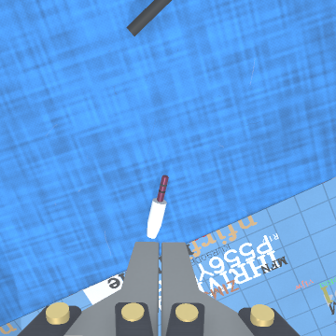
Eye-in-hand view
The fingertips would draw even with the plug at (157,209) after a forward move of 77 millimetres.
